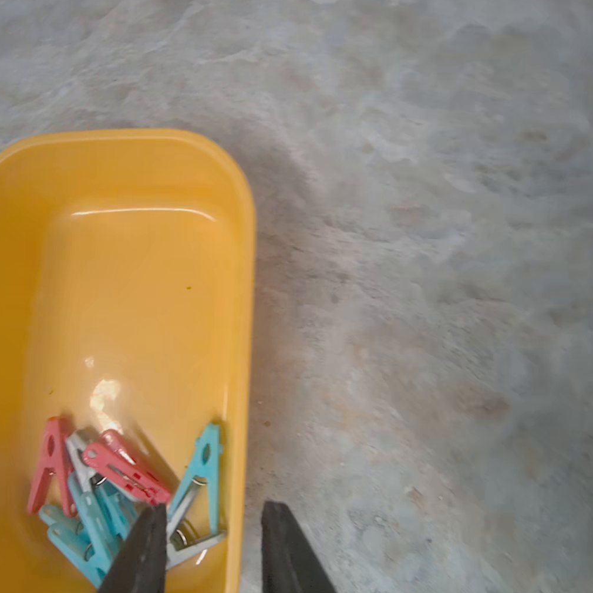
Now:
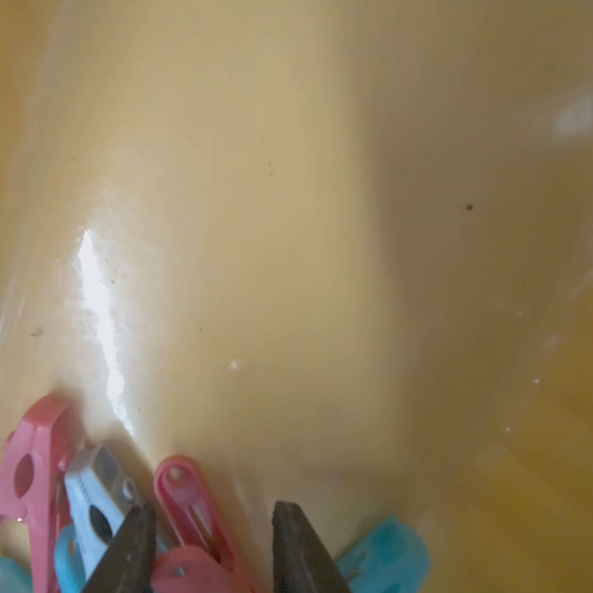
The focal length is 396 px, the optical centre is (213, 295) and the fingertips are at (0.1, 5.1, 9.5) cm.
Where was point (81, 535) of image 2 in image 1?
[76, 466]
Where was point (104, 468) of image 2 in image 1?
[83, 437]
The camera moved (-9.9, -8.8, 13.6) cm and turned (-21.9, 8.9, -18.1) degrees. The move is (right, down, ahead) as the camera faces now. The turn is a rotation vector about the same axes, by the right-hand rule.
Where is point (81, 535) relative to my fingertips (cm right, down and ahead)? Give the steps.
In image 1: (76, 466)
Lens distortion: small
Corrected for the turn = (76, 466) rotated by (21.9, -8.9, 18.1) degrees = (-9, 254)
Disparity in y = 254 - 535 = -281 px
Pixels from centre = 254 - 295 = -41 px
Depth = (focal length · move down - pixels from centre · move ahead) / disparity = (396 · (-8.8) - (-41) · 13.6) / (-281) = (-3484.8 - (-557.6)) / (-281) = -2927.2 / (-281) = 10.4 cm
Right of the camera ≈ -3.5 cm
Down from the camera ≈ 5.9 cm
From the fingertips = (right, down, depth) - fingertips = (-3.5, 5.9, 10.4) - (0.1, 5.1, 9.5) = (-3.6, 0.8, 0.9) cm
Between the fingers? maybe
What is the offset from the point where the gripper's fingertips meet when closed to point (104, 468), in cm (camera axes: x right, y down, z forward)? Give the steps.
In image 1: (83, 437)
Lens distortion: small
Corrected for the turn = (83, 437) rotated by (21.9, -8.9, 18.1) degrees = (2, 228)
Disparity in y = 228 - 468 = -240 px
Pixels from centre = 228 - 295 = -67 px
Depth = (focal length · move down - pixels from centre · move ahead) / disparity = (396 · (-8.8) - (-67) · 13.6) / (-240) = (-3484.8 - (-911.2)) / (-240) = -2573.6 / (-240) = 10.7 cm
Right of the camera ≈ -2.9 cm
Down from the camera ≈ 4.4 cm
From the fingertips = (right, down, depth) - fingertips = (-2.9, 4.4, 10.7) - (0.1, 5.1, 9.5) = (-3.0, -0.7, 1.2) cm
Between the fingers? maybe
